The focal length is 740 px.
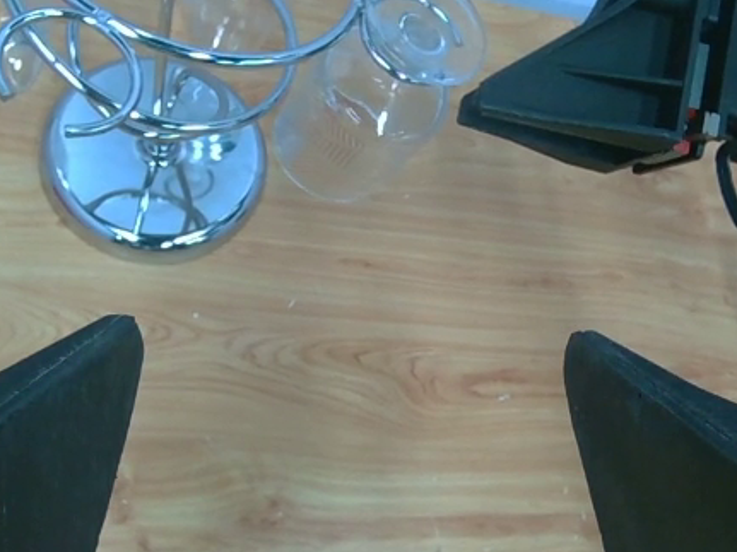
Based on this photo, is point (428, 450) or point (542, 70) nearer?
point (542, 70)

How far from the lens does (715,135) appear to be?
0.293 metres

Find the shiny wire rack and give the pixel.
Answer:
(154, 175)

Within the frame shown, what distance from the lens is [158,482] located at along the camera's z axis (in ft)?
1.431

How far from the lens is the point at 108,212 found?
0.459m

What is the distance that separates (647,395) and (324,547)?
1.256 feet

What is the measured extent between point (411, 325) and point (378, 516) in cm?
13.0

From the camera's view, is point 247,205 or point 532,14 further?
point 532,14

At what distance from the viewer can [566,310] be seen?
57.0 cm

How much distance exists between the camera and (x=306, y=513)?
18.06 inches

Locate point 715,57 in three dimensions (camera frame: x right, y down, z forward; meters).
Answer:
(0.142, -0.090, 0.301)

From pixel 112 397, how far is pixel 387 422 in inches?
14.67

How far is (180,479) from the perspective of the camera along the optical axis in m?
0.441

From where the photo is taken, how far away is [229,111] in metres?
0.500

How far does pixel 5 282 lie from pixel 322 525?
0.243 metres

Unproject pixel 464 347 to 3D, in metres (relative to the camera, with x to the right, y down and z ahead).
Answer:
(0.068, 0.051, 0.531)

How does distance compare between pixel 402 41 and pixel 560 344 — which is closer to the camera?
pixel 402 41

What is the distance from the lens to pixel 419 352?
1.698 feet
